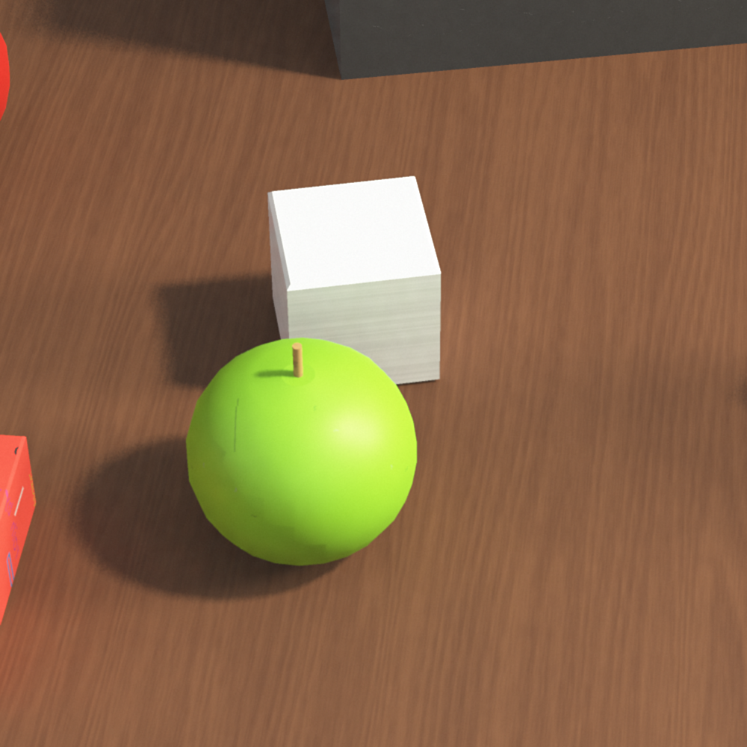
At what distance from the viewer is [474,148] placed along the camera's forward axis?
79.5cm

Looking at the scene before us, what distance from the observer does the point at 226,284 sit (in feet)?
2.455

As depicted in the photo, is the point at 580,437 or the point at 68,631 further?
the point at 580,437

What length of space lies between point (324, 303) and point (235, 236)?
0.280 feet

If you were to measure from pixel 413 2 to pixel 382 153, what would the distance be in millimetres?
53

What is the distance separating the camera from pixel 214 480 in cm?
63.7

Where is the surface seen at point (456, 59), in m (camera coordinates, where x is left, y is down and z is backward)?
(-0.028, -0.105, -0.823)

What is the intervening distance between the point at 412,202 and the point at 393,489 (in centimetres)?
10.4

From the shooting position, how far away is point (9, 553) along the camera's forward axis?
65.4 centimetres

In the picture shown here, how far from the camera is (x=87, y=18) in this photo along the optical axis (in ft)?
2.786

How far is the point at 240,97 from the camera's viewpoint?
816 mm

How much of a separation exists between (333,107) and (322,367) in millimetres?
192

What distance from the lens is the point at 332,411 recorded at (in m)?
0.631

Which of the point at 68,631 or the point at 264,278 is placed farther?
the point at 264,278

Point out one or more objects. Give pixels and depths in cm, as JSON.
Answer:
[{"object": "cube", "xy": [358, 273], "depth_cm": 68.6}]

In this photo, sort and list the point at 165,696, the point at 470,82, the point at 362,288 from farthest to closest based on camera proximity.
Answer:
1. the point at 470,82
2. the point at 362,288
3. the point at 165,696

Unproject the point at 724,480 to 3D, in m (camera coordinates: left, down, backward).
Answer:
(-0.098, 0.030, -0.686)

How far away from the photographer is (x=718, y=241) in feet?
2.495
